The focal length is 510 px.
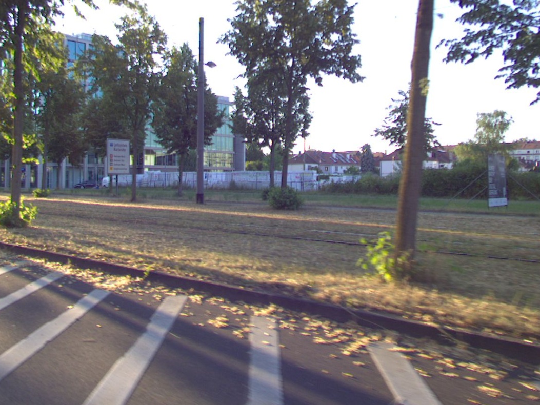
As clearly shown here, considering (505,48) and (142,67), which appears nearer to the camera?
(505,48)

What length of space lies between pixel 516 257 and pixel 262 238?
4.85 meters

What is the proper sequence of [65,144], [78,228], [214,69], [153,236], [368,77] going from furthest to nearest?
[65,144]
[214,69]
[368,77]
[78,228]
[153,236]

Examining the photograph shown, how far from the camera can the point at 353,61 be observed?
20.6 m

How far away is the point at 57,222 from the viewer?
603 inches

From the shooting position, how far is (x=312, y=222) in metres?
15.4

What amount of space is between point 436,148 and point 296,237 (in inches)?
801

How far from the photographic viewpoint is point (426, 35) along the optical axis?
19.5 ft

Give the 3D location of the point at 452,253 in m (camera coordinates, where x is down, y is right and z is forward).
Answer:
(0.84, 3.15, 9.18)

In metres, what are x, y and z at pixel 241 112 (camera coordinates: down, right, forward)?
(-6.02, -1.97, 34.62)

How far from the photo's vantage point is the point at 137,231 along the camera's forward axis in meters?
12.6

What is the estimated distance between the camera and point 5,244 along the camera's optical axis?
9.76 m

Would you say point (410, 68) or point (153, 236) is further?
point (153, 236)

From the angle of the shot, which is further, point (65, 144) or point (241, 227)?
point (65, 144)

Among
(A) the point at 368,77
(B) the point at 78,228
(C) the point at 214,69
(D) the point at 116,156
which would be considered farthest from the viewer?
(D) the point at 116,156

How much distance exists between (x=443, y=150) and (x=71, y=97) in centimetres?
2228

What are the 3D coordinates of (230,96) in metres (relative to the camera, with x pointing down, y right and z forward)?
(-7.12, -2.80, 34.95)

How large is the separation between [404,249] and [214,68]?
17.3m

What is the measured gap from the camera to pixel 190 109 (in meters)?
40.0

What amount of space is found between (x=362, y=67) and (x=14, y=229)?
14.4 meters

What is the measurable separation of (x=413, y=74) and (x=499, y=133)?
252 ft

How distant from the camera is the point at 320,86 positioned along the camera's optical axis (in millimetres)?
20341

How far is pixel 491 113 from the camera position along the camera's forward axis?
75824mm
